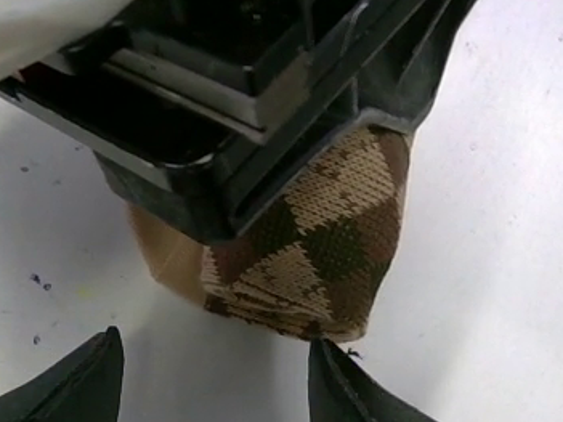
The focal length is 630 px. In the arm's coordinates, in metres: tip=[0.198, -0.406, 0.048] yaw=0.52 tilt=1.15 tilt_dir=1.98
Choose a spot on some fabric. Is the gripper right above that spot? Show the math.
Fabric: at (303, 275)
Spot straight below the gripper: (189, 365)
Error right in the picture ≈ 0.018 m
Error up in the picture ≈ 0.016 m
Picture right, in the arm's axes = (cos(yaw), sin(yaw)) = (cos(0.52), sin(0.52)) = (0.868, 0.497)
Picture up, in the arm's axes = (-sin(yaw), cos(yaw)) = (-0.497, 0.868)
Move = error right × picture right + error up × picture up = 0.018 × (0.868, 0.497) + 0.016 × (-0.497, 0.868) = (0.008, 0.023) m
Goal = tip + move = (0.198, -0.406) + (0.008, 0.023) = (0.206, -0.383) m
Length of the move = √(0.008² + 0.023²) = 0.024 m
Lined up (within 0.02 m)? 0.024 ≥ 0.02, so no
